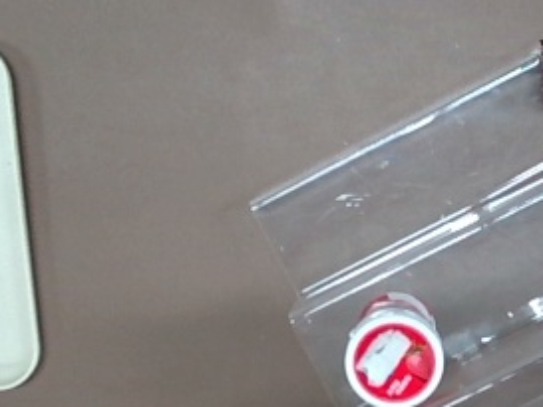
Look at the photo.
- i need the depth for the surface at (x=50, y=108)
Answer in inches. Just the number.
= 23
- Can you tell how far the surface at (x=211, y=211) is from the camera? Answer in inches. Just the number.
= 23
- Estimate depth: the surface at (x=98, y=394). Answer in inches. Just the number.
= 24
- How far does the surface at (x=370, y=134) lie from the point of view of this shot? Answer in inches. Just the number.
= 22
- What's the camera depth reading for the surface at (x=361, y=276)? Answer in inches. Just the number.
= 22
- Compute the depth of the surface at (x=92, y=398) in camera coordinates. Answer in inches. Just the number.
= 24
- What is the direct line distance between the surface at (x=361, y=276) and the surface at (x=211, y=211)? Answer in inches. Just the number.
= 5
